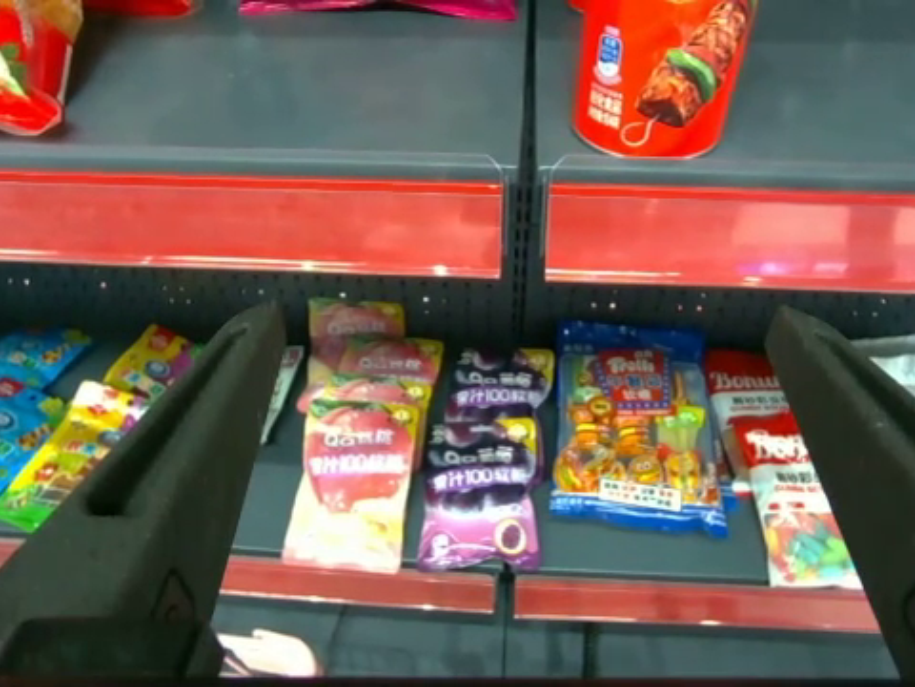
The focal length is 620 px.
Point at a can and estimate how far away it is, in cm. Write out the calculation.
Position in the image: (664, 46)
Opposite edges: (577, 73), (735, 80)
Size in pixels = √((735 − 577)² + (80 − 73)²) = 158 px
Physical size ≈ 6.2 cm
Depth = focal length × physical size / size in pixels = 620 × 6.2 / 158 = 24.3 cm
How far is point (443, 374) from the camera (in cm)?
68.9
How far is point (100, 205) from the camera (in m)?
0.268
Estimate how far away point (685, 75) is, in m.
0.229
